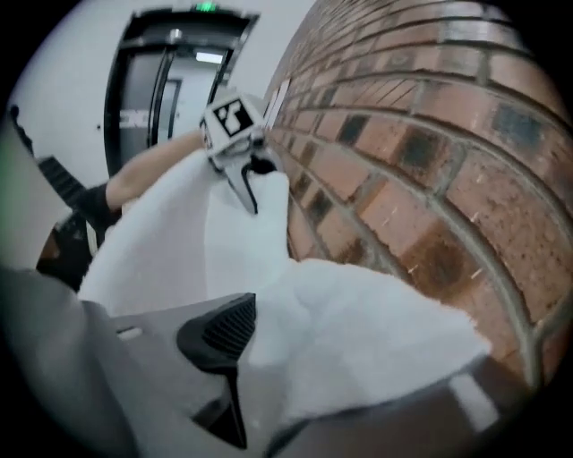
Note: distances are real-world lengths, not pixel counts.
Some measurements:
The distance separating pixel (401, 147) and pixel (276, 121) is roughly 0.607 meters.
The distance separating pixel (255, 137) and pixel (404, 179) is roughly 0.194 meters.
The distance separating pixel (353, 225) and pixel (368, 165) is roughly 0.068 meters.
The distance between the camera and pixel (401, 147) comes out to 0.090 meters.
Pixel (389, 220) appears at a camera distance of 0.101 meters.
